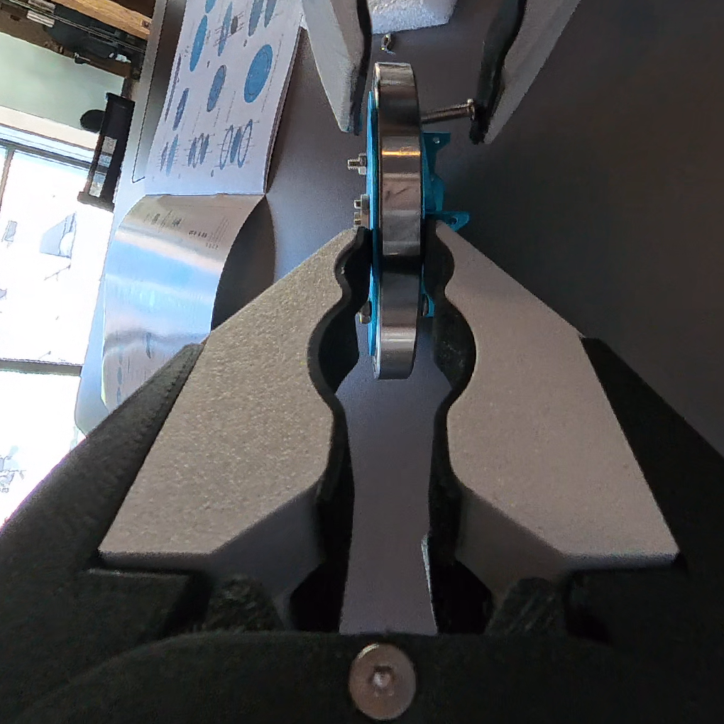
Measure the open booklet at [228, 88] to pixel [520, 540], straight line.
16.9 inches
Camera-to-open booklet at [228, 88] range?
16.2 inches
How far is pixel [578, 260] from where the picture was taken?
6.2 inches
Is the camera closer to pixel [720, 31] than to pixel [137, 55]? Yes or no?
yes
